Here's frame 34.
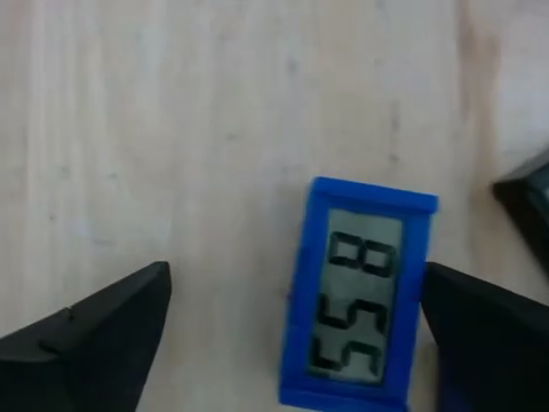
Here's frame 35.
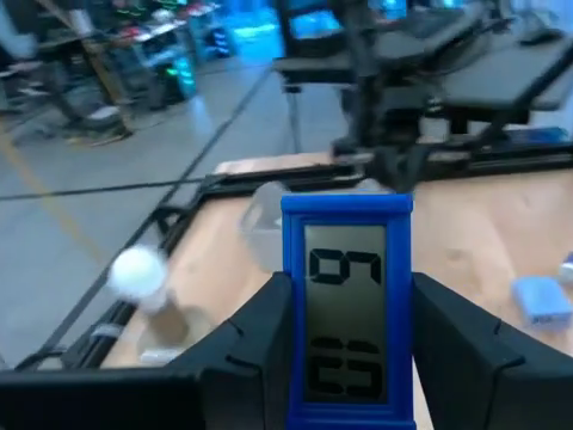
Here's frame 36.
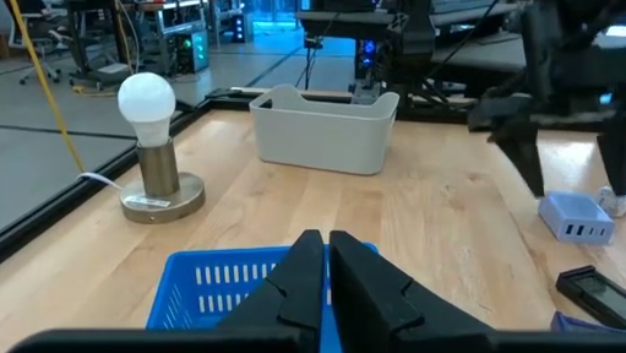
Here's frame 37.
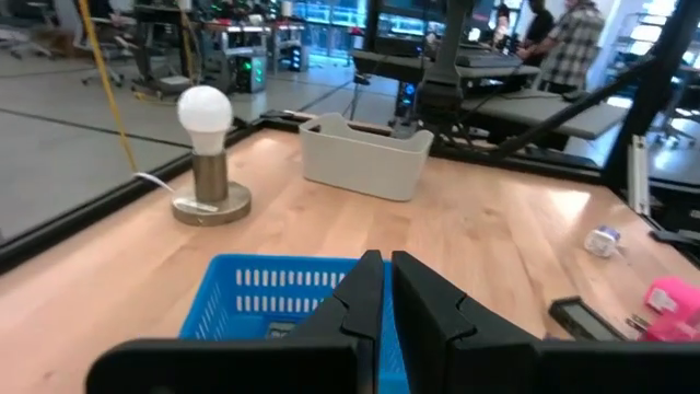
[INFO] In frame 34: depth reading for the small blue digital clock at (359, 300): 4.2 inches
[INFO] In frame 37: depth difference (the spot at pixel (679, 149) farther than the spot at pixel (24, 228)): 96.0 inches
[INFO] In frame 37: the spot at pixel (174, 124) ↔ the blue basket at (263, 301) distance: 136.4 inches
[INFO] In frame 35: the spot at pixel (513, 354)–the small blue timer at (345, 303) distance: 1.8 inches
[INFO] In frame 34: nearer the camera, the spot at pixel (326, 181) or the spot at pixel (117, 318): The spot at pixel (117, 318)
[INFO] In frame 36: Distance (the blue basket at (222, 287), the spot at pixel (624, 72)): 15.0 inches
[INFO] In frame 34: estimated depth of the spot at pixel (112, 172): 4.7 inches
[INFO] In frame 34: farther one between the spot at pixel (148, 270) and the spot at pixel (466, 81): The spot at pixel (466, 81)
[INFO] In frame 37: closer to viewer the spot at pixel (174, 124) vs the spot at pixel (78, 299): The spot at pixel (78, 299)
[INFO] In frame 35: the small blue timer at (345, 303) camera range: 3.9 inches
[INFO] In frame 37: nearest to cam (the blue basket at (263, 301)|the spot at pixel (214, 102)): The blue basket at (263, 301)
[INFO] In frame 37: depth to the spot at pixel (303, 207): 19.3 inches
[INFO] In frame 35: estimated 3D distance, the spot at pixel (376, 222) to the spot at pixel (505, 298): 17.7 inches
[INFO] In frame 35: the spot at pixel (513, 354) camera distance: 2.3 inches
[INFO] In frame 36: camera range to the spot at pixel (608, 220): 15.6 inches
